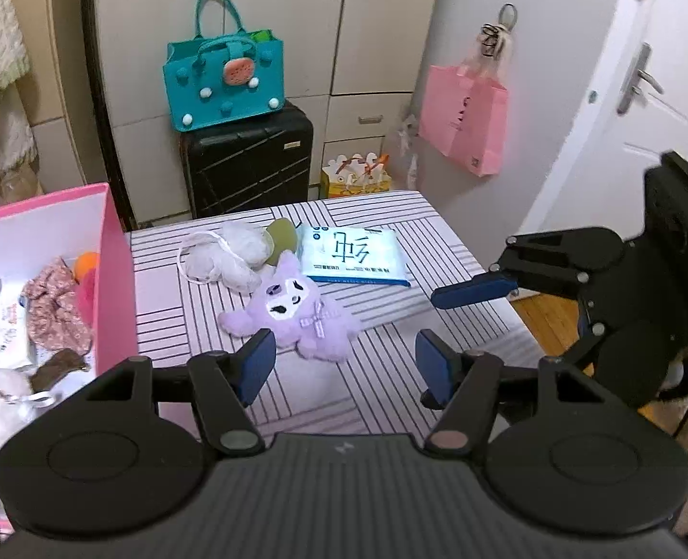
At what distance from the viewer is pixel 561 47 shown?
61.0 cm

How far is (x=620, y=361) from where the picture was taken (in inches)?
5.39

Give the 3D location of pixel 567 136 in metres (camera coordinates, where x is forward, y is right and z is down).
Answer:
(0.695, 0.546, -0.334)

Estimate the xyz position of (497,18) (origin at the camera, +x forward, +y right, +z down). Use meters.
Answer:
(0.755, 0.446, -0.738)

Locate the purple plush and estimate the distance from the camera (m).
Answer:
(293, 314), 0.310 m

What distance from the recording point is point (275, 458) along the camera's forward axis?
5.5 cm

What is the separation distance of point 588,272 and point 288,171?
0.891 metres

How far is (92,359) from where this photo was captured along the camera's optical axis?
0.888 ft

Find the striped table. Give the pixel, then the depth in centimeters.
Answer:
(386,355), 33.8 centimeters

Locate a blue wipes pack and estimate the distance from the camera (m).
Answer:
[355,256], 0.396 m

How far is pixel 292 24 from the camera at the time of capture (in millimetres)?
830

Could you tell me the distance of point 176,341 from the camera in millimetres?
310

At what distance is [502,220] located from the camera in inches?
38.83

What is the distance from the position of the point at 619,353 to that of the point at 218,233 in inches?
13.74

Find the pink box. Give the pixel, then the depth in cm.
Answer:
(117,264), 27.7 cm

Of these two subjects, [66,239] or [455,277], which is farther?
[455,277]

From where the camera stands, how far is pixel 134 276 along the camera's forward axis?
346 millimetres

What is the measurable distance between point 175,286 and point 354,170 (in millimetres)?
1051

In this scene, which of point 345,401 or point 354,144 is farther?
point 354,144

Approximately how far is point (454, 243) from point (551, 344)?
39.60 inches
